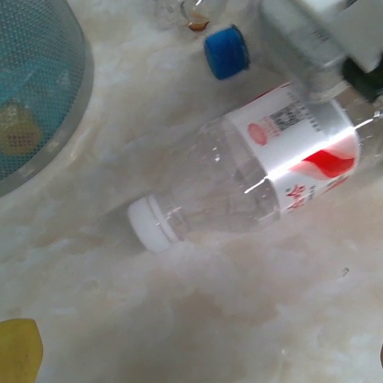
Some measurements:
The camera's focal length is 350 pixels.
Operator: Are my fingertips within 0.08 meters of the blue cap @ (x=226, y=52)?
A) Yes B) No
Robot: B
